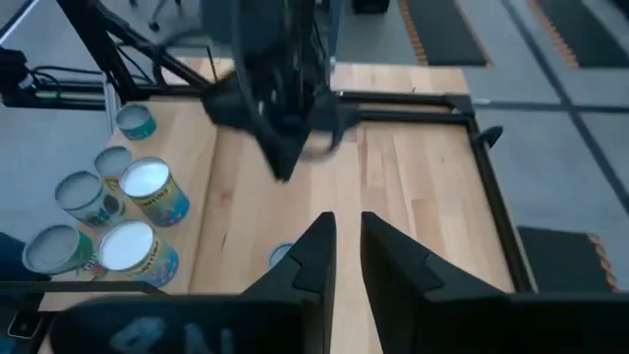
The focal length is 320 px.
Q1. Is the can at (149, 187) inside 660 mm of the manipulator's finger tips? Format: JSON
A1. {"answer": true}

